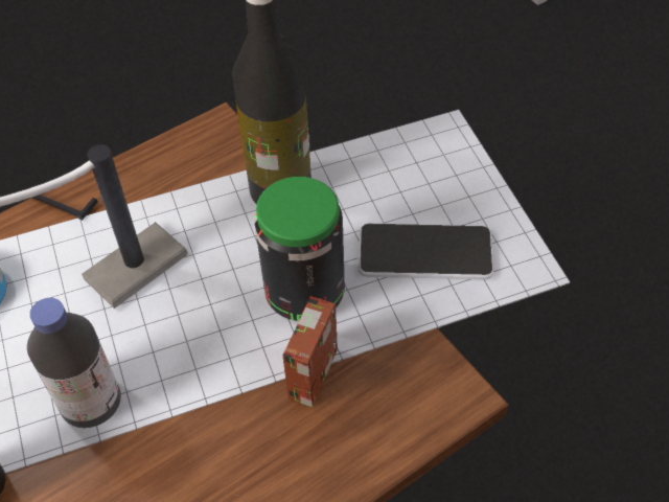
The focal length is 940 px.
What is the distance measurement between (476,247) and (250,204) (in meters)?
0.273

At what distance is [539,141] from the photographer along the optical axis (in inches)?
91.39

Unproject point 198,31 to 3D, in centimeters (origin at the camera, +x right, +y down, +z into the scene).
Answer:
(-37.8, -60.7, 260.4)

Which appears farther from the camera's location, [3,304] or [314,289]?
[3,304]

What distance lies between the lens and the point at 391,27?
2597 mm

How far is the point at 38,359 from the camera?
2.813ft

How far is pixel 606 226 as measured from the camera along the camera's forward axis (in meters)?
2.154

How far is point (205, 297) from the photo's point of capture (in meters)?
1.042

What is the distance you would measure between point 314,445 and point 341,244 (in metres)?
0.203

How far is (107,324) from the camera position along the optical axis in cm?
102.3

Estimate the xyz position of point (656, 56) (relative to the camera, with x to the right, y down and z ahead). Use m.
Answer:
(0.868, -0.522, 2.500)

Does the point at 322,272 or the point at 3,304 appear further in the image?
the point at 3,304

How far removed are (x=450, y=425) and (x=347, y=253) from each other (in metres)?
0.239

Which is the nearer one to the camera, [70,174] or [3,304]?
[70,174]

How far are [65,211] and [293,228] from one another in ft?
1.140

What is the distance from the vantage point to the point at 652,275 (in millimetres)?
2067

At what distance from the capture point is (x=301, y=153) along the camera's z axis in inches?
41.51
